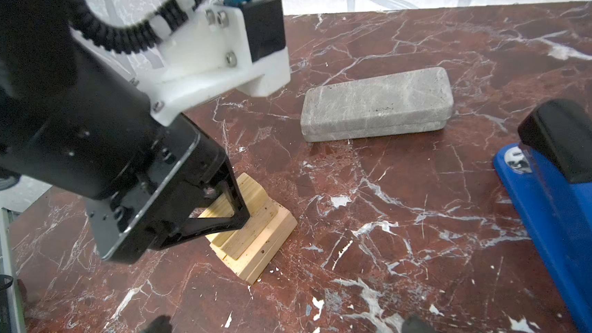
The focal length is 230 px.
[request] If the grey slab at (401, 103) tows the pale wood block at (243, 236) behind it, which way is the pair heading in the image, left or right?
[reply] right
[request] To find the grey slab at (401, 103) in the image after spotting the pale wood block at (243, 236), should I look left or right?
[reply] right
